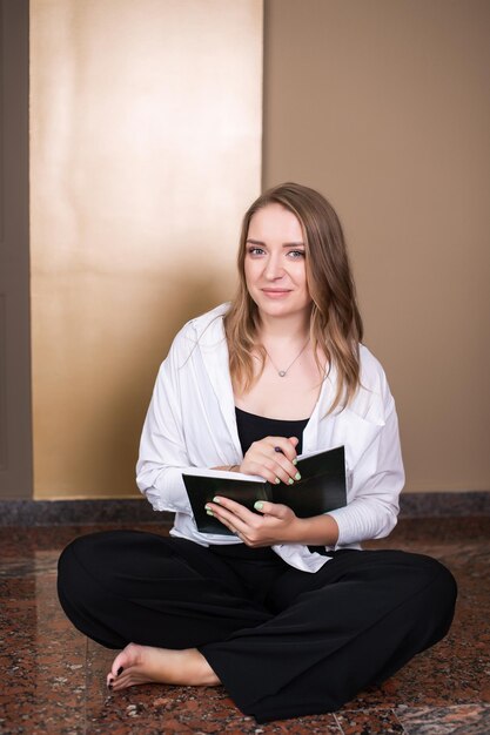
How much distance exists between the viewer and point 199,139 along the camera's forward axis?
3730 mm

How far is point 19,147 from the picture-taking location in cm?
372

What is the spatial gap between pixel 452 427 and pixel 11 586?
1969 millimetres

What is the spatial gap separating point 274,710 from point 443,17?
2.89 metres

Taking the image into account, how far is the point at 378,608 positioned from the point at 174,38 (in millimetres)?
2423

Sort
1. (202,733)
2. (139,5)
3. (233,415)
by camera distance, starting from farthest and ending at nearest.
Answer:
(139,5)
(233,415)
(202,733)

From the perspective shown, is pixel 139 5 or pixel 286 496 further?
pixel 139 5

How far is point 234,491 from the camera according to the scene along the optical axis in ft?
6.99

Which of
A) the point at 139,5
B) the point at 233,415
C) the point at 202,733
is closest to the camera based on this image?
the point at 202,733

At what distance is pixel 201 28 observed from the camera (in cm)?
368

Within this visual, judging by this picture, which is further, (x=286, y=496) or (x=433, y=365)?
(x=433, y=365)

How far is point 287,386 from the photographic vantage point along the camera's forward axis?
253cm

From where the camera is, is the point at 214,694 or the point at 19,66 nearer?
the point at 214,694

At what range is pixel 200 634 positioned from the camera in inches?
89.2

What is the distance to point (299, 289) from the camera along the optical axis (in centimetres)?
245

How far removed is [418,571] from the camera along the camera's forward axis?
2.20m

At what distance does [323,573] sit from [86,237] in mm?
1897

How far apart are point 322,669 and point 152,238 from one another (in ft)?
6.80

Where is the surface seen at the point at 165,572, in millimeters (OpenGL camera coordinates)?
(-185, -475, -2238)

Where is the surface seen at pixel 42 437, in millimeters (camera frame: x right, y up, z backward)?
(-796, -275, -3803)

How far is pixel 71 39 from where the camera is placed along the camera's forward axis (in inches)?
143

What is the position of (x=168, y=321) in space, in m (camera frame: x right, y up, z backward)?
(-0.30, 0.18, -3.80)

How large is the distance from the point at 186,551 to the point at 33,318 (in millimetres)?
1668
